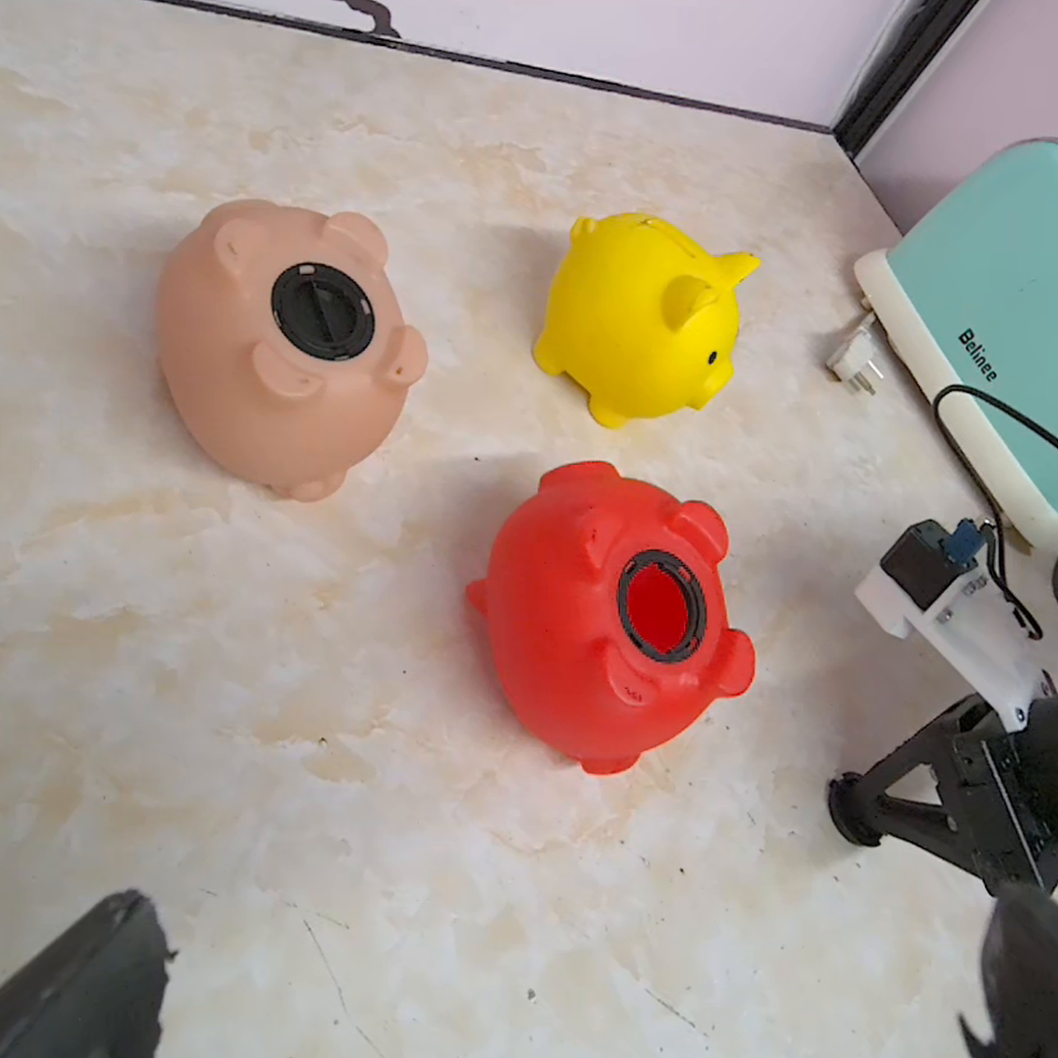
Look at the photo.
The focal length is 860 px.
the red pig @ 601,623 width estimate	11.3 centimeters
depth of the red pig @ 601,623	33.0 centimeters
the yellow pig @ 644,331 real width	10.9 centimeters
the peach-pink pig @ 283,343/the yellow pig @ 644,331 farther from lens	the yellow pig
